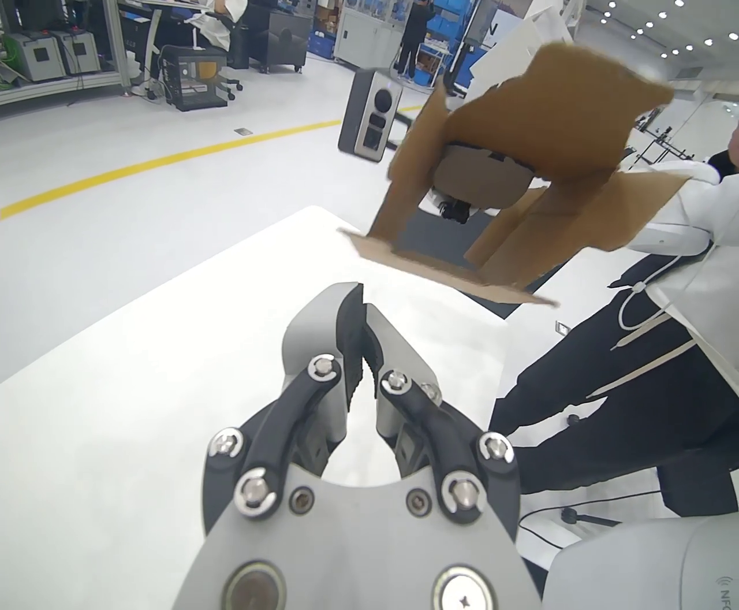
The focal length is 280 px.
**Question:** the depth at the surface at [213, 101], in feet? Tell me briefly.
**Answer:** It's about 7.9 feet away.

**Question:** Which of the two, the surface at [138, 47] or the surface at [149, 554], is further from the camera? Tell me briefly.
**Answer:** I think the surface at [138, 47].

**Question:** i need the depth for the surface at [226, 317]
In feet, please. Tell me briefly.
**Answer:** Its depth is about 1.5 feet.

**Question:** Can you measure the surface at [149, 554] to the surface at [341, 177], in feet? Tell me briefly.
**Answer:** Best guess: 7.9 feet.

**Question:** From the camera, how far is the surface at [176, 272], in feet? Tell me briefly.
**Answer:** Depth: 4.2 feet.

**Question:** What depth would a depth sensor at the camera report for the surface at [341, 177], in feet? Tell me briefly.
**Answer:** Close to 7.4 feet.

